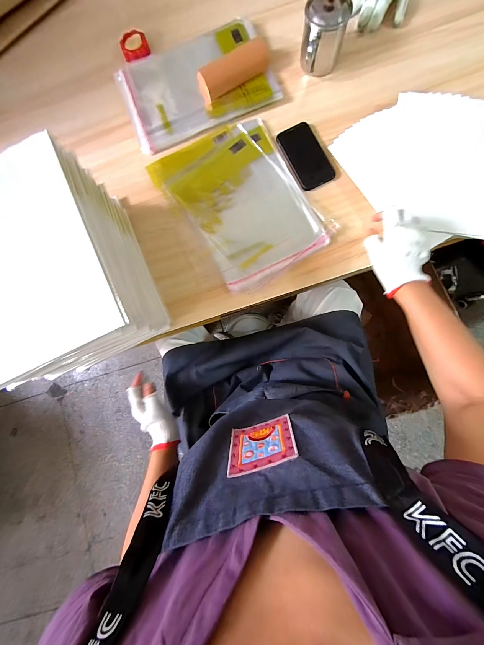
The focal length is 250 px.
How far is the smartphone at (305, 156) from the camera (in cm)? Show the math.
Edge pixels: (289, 128), (322, 185)
Physical size across the line of sight ≈ 14.3 cm
Apparent size = sqrt((322 - 289)^2 + (185 - 128)^2) = 66 px
Depth = focal length * physical size / apparent size = 250 * 14.3 / 66 = 54.2 cm
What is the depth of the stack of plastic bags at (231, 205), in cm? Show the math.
Edge pixels: (198, 138), (289, 265)
Physical size across the line of sight ≈ 34.2 cm
Apparent size = sqrt((289 - 198)^2 + (265 - 138)^2) = 156 px
Depth = focal length * physical size / apparent size = 250 * 34.2 / 156 = 54.8 cm
